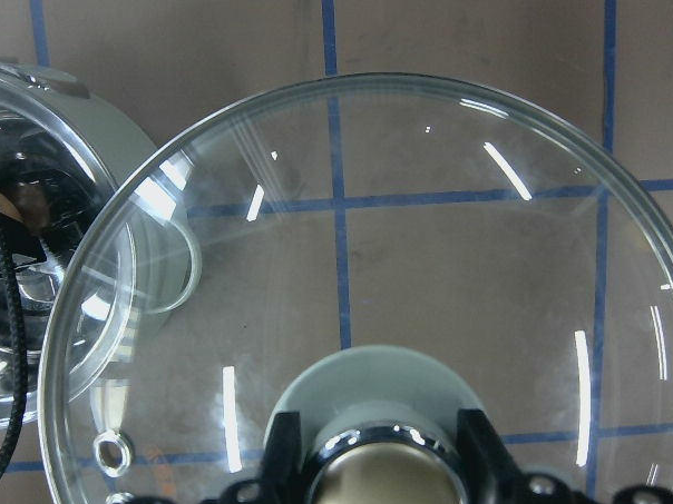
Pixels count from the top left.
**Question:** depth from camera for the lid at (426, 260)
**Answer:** Approximately 46.5 cm

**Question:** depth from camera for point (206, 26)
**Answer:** Approximately 42.6 cm

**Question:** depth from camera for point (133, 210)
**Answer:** Approximately 21.0 cm

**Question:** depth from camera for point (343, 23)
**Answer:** Approximately 42.6 cm

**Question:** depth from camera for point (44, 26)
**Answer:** Approximately 42.6 cm

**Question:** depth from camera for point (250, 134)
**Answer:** Approximately 21.9 cm

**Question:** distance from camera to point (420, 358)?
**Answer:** Approximately 15.9 cm

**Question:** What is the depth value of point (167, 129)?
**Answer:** Approximately 44.2 cm

